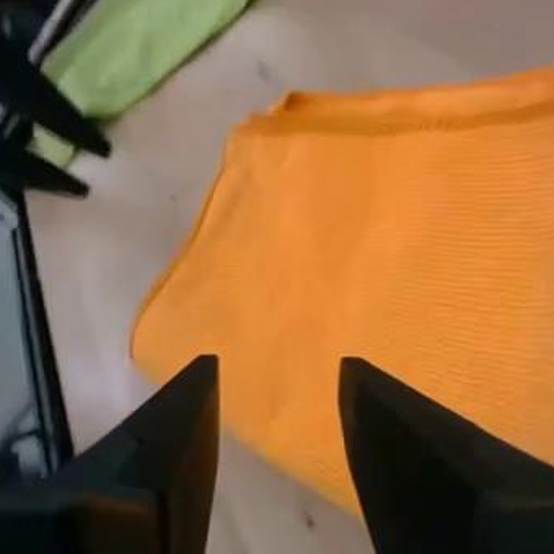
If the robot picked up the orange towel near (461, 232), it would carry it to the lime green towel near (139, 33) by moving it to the left in the frame.
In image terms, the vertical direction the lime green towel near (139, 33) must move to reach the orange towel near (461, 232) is down.
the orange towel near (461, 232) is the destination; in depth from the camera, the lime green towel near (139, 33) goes closer
